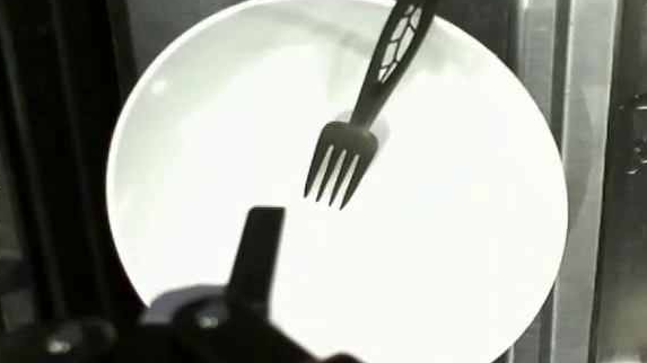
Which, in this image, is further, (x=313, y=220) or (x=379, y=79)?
(x=313, y=220)

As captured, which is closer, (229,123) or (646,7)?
(229,123)

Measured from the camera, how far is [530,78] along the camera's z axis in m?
0.36

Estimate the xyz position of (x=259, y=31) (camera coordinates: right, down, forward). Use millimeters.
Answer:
(-23, -55, 303)

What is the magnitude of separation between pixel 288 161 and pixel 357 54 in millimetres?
73

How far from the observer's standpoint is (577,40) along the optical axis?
34.8 cm

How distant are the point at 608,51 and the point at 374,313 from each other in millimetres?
155

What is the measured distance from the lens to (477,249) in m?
0.35

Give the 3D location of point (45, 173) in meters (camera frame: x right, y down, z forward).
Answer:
(-0.111, -0.004, 0.338)

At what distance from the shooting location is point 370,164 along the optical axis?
0.37m

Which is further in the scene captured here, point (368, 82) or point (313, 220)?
point (313, 220)

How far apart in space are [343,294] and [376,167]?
0.06 metres

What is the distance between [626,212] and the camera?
515 mm

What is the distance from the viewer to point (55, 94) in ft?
1.13

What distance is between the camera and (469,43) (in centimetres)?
28.5

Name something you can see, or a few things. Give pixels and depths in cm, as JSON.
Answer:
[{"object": "white bowl", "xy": [465, 202], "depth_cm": 34.8}, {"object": "dark fork", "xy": [386, 60], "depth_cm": 30.0}]

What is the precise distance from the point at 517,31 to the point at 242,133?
127 millimetres

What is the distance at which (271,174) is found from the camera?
0.37 metres
